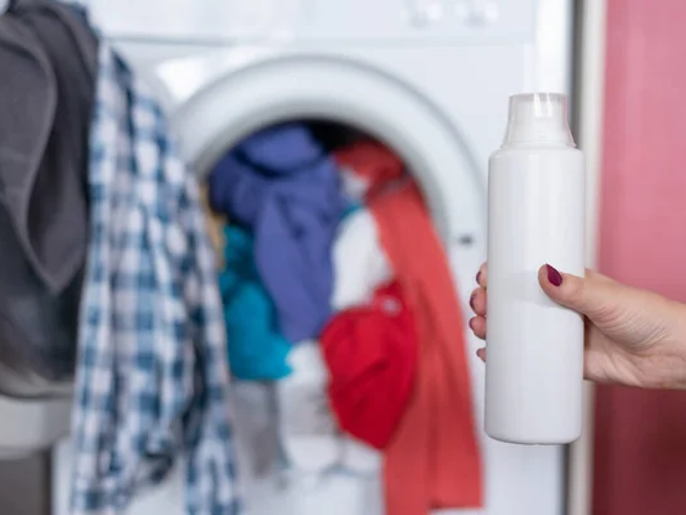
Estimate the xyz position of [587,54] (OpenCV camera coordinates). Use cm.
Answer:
(29, -24, 102)

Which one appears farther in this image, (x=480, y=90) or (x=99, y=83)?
(x=480, y=90)

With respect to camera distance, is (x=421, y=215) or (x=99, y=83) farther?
(x=421, y=215)

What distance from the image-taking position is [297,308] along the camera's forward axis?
1.06 meters

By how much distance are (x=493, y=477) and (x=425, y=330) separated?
194 mm

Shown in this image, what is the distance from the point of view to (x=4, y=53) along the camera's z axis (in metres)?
0.81

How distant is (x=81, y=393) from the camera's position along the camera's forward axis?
86 centimetres

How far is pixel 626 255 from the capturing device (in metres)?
1.04

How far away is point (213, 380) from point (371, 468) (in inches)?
9.9

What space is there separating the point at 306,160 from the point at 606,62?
39 cm

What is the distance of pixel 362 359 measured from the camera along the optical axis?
3.38ft

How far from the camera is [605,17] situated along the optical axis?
1031 millimetres

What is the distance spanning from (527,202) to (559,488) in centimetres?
58

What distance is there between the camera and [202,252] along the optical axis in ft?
3.11

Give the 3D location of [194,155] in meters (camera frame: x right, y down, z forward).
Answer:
(-0.18, -0.12, 1.03)

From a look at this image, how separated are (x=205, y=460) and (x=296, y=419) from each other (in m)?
0.15

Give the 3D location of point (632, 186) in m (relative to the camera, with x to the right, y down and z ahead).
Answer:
(0.34, -0.08, 1.03)

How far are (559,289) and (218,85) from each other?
579mm

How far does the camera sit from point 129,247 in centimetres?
89

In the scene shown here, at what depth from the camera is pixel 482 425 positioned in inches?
41.2

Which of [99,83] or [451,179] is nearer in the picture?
[99,83]
